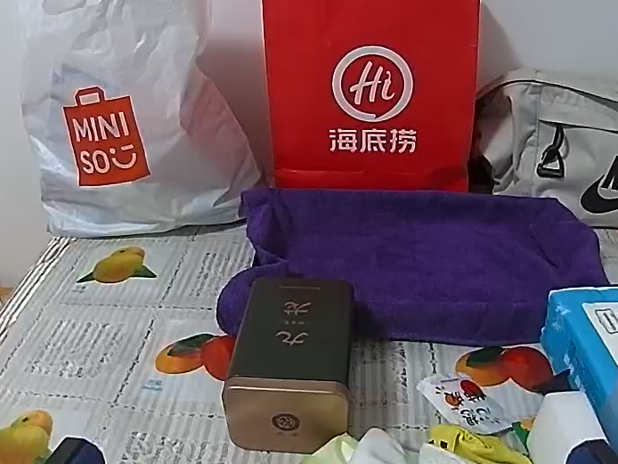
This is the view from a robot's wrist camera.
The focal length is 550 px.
If only the left half of the picture were blacked out, would the grey Nike bag at (603, 159) be mostly blacked out too?
No
Laying a cloth over one half of the frame, left or right, which half leaves the part of the purple towel at (418, 256) uncovered?
Left
